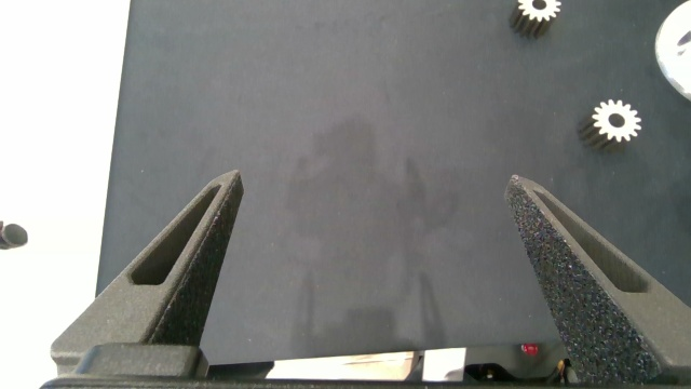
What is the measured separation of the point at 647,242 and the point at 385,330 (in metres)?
0.250

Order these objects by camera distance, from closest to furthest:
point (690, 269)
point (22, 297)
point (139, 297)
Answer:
point (139, 297)
point (690, 269)
point (22, 297)

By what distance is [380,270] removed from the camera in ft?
1.061

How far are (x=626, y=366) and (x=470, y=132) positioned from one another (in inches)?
12.08

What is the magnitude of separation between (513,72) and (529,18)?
2.15 inches

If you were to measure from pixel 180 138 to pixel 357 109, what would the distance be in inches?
7.45

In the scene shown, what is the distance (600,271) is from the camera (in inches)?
3.20

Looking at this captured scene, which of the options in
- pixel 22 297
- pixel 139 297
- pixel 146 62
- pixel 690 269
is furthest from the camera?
pixel 146 62

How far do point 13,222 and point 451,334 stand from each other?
17.55 inches

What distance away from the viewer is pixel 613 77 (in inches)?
14.13

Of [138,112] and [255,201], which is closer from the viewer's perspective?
[255,201]

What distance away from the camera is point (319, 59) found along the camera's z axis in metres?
0.386

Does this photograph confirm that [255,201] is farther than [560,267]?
Yes

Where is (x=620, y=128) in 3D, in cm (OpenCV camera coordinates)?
(25.2, -6.1, 31.8)

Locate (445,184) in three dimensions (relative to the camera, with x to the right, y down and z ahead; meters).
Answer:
(0.097, -0.010, 0.341)

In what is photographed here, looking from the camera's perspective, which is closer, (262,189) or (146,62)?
(262,189)

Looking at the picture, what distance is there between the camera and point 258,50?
1.289 feet

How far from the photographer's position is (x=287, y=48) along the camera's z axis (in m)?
0.392

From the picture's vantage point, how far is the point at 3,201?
0.362 metres

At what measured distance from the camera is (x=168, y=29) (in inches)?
16.00

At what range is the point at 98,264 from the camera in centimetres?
33.8

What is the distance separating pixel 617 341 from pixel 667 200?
35.0cm

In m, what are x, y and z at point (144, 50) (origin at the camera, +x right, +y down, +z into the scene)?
(-0.232, -0.166, 0.401)
